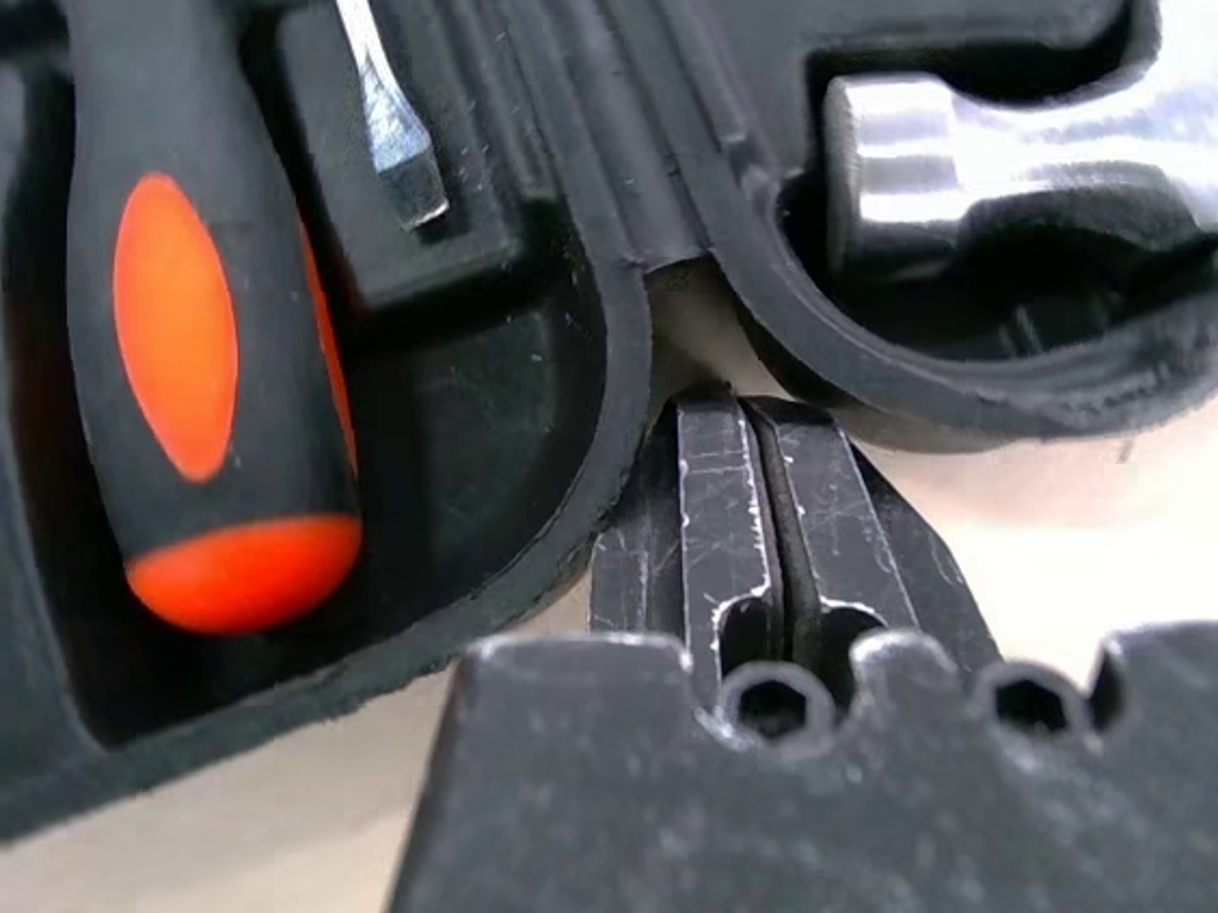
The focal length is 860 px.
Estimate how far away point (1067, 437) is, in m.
0.08
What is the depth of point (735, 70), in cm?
9.5
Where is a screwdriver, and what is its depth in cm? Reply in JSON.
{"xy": [201, 335], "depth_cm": 8.8}
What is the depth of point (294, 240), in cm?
9.4
